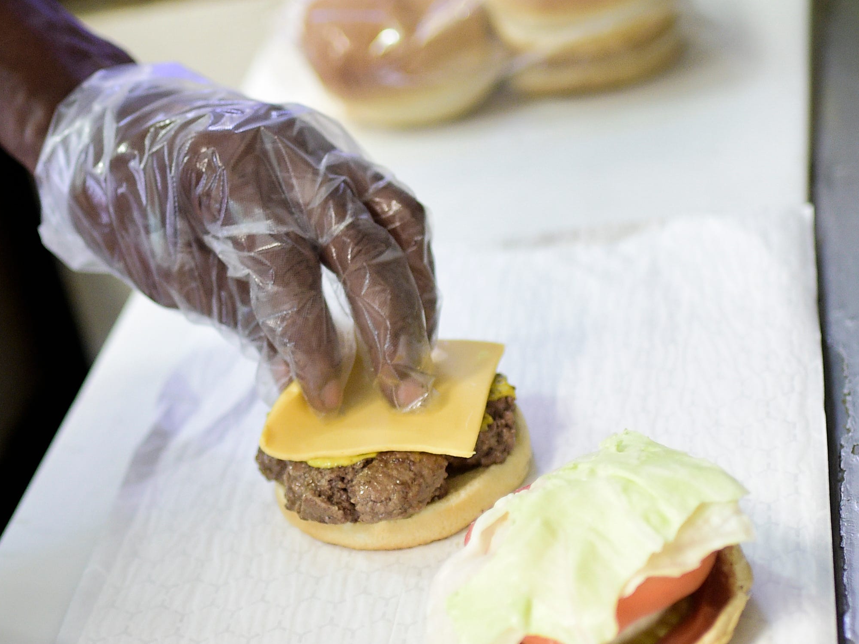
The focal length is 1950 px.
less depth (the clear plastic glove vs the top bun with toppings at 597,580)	the top bun with toppings
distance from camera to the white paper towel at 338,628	70.1 cm
